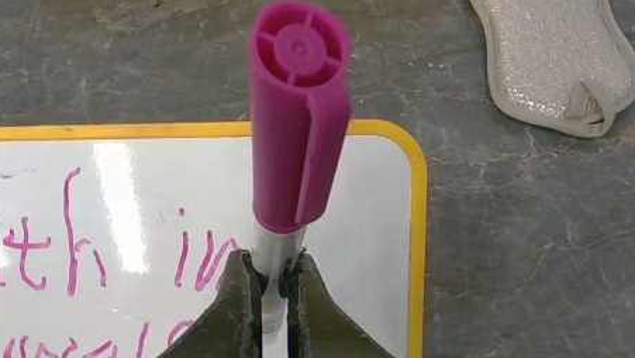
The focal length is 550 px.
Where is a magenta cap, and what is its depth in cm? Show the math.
Pixel: (302, 107)
Edge pixels: (251, 116), (349, 116)
Size in pixels = 349 - 251 = 98 px
Real size ~ 1.3 cm
Distance from the camera = focal length * real size / size in pixels = 550 * 1.3 / 98 = 7.3 cm
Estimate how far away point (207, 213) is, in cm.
21.8
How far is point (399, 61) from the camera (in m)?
0.389
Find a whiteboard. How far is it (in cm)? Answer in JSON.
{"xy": [31, 248], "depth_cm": 23.1}
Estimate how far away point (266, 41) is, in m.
0.065
